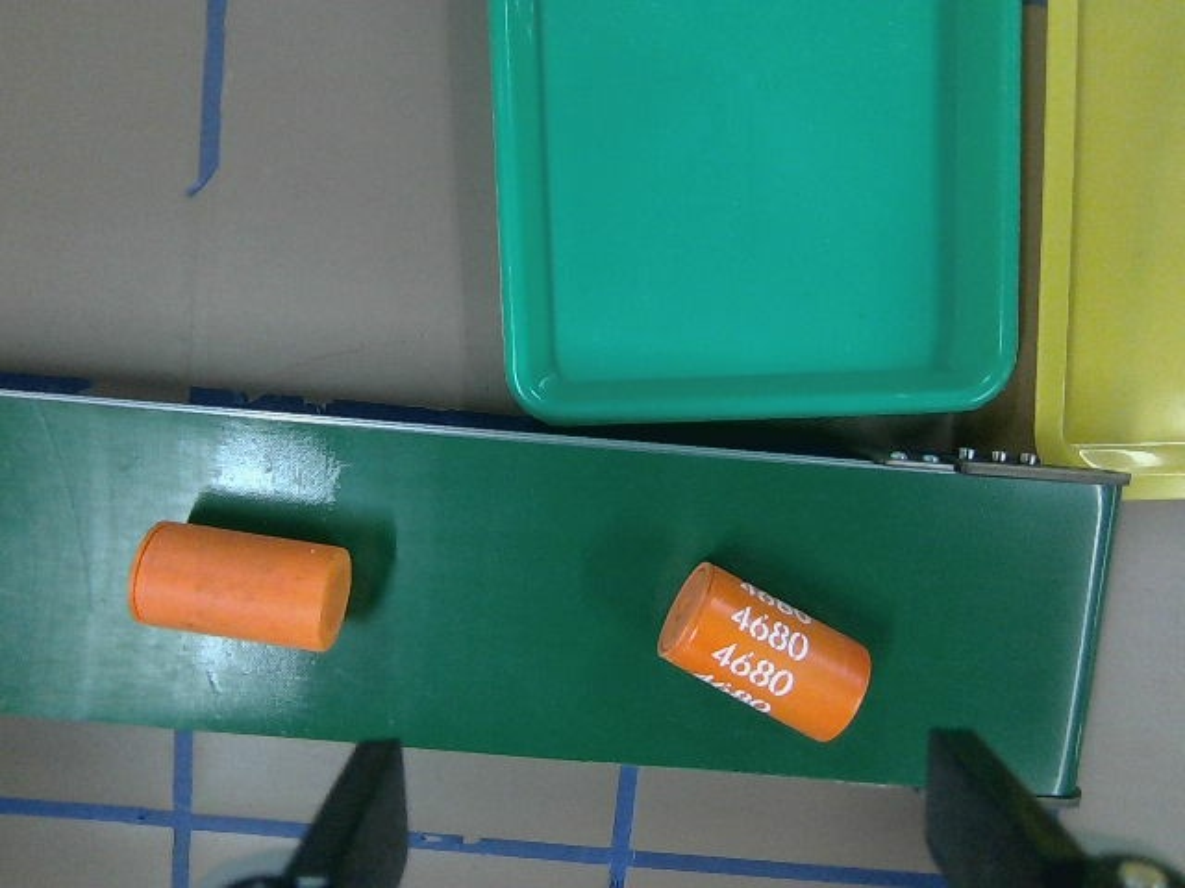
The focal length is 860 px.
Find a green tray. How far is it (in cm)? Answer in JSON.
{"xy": [760, 198], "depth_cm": 43.5}
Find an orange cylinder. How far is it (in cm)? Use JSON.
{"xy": [730, 633], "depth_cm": 36.5}
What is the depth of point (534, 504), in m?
0.389
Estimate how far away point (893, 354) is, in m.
0.445
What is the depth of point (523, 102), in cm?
41.7
